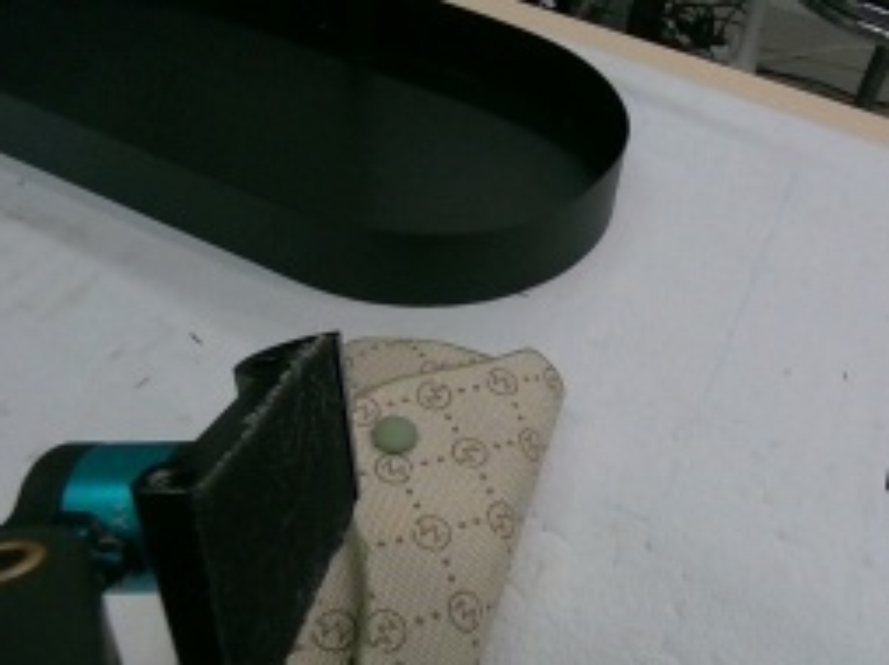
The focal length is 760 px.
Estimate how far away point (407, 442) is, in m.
0.18
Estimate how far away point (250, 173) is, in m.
0.28
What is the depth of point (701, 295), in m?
0.27
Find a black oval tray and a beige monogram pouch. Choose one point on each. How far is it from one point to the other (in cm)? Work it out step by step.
Black oval tray: at (376, 141), depth ≈ 30.8 cm
Beige monogram pouch: at (453, 407), depth ≈ 18.7 cm
Gap in the image plane ≈ 12.0 cm
Depth gap = 30.8 - 18.7 = 12.1 cm
Distance = √(gap in the image plane² + depth gap²) = √(12.0² + 12.1²) = 17.0 cm
